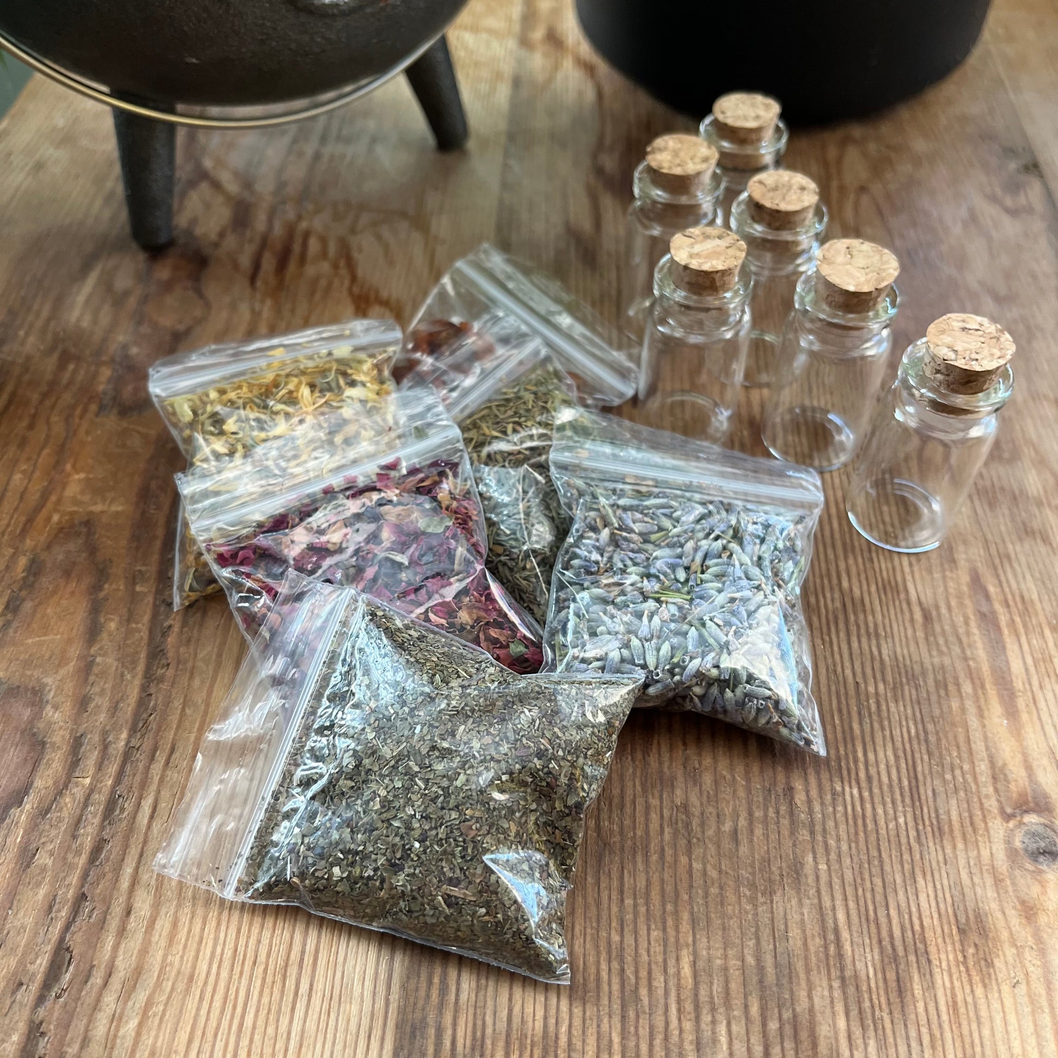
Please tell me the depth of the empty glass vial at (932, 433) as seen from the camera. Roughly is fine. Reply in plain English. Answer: Close to 0.29 m.
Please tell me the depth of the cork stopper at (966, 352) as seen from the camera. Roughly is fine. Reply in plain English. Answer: Close to 0.27 m.
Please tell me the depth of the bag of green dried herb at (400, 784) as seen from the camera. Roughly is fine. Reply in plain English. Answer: Close to 0.25 m.
